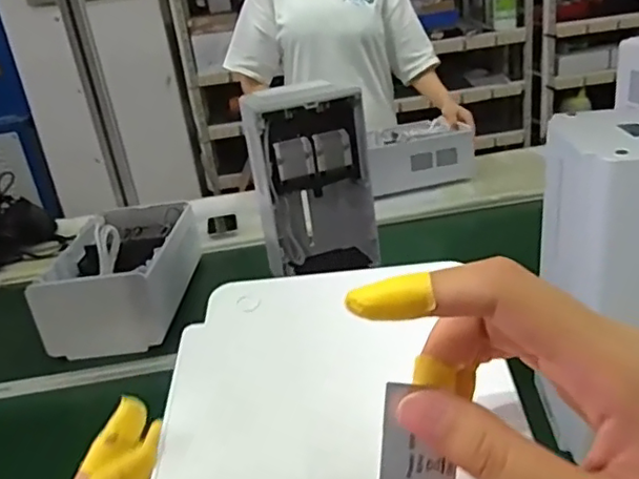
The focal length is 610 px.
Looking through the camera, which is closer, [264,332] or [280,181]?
[264,332]

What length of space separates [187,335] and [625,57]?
114.3 cm

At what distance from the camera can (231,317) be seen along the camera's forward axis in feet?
0.97

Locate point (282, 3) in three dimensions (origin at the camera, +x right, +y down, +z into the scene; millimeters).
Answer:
(-97, -622, 1628)

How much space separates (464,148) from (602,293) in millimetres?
970

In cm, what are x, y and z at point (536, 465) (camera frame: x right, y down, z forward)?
(5.7, 6.0, 15.7)

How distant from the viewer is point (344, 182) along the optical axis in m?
1.18

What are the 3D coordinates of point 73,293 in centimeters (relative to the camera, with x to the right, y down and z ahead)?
(-40.9, 9.0, 102.7)

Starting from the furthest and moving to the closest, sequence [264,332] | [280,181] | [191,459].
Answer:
[280,181] → [264,332] → [191,459]

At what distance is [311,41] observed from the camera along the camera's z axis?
5.302 feet

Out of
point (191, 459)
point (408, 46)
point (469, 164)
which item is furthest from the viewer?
point (408, 46)

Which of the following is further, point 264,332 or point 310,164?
point 310,164

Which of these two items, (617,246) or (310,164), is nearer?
(617,246)

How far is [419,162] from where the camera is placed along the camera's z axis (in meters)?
1.49

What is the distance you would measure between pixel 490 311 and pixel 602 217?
445 mm

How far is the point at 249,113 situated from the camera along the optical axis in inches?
40.22

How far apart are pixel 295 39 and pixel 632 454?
5.207 ft

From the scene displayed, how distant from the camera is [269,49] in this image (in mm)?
1714

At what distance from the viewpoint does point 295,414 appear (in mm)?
249

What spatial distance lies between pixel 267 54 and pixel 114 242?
0.81 m

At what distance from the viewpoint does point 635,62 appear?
1115 mm

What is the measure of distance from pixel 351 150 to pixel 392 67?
2.438 feet

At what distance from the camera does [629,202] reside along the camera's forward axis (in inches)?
21.31
